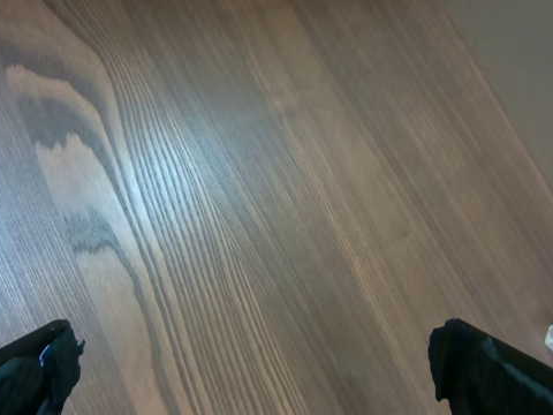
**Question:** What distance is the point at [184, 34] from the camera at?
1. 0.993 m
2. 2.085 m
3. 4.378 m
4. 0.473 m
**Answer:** 4

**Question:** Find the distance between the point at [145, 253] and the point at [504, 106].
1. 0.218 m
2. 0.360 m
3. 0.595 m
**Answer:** 3

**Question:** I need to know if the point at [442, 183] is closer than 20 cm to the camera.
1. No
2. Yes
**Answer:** 1

